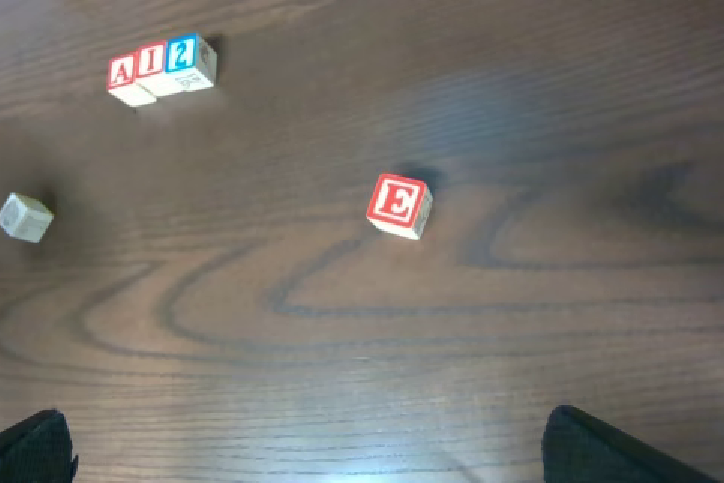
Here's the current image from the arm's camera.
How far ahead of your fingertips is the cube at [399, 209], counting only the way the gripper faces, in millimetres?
That'd be 210 millimetres.
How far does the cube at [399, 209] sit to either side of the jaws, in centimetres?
Around 5.9 centimetres to the right.
